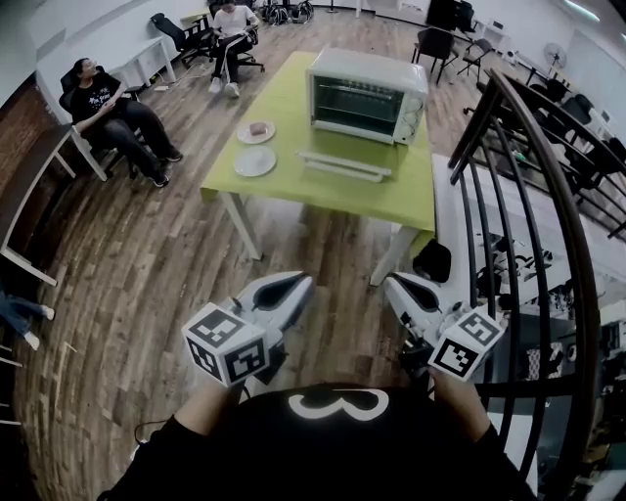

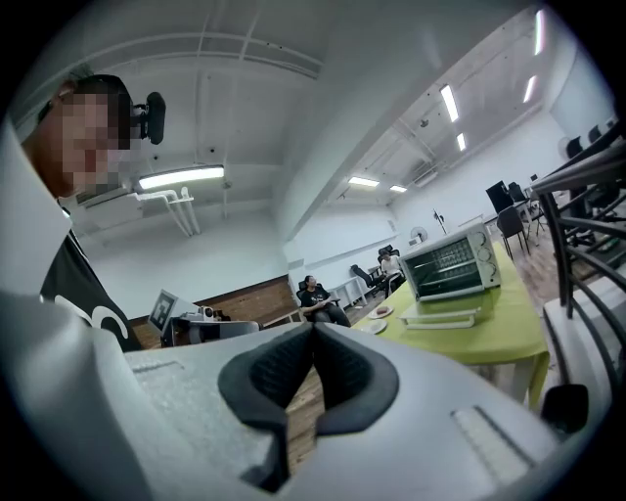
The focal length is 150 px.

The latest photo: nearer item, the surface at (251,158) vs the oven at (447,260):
The oven at (447,260).
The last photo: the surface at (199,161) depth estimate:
186 cm.
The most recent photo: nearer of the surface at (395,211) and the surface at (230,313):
The surface at (230,313).
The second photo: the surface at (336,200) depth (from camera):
463 cm.
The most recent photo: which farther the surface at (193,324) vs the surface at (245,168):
The surface at (245,168).
